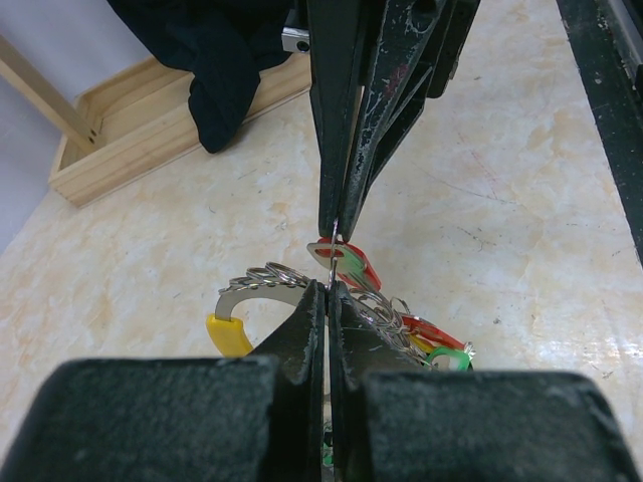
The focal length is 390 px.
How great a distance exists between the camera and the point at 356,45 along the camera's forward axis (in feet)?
0.40

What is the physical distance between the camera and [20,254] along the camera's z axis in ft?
1.68

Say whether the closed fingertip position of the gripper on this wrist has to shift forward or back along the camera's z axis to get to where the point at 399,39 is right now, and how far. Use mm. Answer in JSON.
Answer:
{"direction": "back", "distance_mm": 30}

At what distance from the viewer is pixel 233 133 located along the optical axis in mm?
458

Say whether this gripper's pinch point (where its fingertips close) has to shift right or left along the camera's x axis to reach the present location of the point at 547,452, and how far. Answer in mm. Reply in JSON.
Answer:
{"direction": "right", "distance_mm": 16}

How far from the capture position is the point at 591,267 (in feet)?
0.82

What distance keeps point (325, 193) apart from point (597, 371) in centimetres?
19.1

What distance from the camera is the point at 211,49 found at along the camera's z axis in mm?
436

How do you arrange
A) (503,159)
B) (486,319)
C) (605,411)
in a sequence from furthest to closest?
(503,159) → (486,319) → (605,411)

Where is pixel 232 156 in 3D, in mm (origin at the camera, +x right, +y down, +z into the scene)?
(-112, -102, 469)

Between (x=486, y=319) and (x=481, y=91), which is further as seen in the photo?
(x=481, y=91)

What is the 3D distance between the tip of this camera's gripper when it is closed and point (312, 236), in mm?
202

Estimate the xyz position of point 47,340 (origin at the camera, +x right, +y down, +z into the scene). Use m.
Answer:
(-0.284, 0.101, 0.395)

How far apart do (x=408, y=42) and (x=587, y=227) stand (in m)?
0.22

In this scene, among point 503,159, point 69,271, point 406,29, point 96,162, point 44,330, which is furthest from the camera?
point 96,162

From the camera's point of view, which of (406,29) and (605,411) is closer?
(605,411)

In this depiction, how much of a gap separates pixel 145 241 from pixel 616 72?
1.634 ft

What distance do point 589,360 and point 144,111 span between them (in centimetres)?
65.3

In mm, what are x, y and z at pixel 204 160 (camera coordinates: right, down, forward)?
(-152, -101, 486)

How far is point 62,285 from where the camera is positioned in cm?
44.1

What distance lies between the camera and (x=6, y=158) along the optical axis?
553 millimetres

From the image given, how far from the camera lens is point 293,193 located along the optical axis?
0.39m

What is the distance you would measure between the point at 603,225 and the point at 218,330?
0.26 metres

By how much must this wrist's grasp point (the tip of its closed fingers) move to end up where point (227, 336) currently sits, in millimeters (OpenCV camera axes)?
(-45, 23, 24)

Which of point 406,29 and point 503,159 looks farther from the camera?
point 503,159

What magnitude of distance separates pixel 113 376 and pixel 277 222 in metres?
0.34

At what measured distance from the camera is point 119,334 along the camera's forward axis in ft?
1.20
